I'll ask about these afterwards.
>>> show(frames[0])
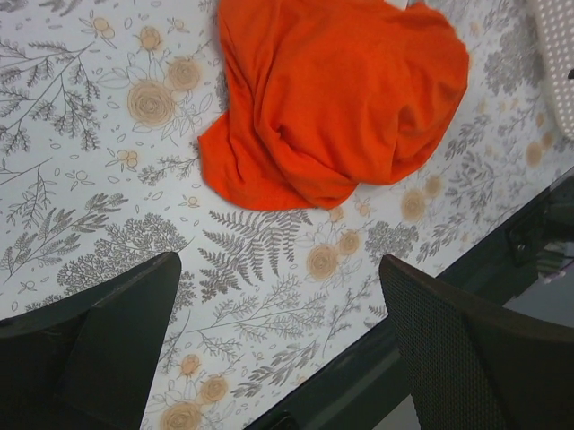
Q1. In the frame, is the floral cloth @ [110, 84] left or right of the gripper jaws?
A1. left

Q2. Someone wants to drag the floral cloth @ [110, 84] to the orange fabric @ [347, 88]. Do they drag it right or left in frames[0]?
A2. right

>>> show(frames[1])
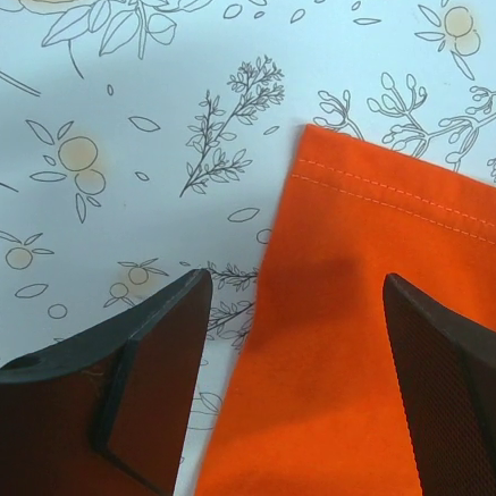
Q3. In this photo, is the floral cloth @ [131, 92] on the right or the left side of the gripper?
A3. left

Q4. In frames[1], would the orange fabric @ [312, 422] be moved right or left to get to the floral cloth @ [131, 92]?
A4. left

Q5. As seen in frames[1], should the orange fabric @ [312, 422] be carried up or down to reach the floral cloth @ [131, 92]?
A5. up

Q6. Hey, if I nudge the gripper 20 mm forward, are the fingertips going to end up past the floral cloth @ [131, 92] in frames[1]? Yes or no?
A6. No

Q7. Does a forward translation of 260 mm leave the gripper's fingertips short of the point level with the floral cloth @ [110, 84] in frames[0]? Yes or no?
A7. No

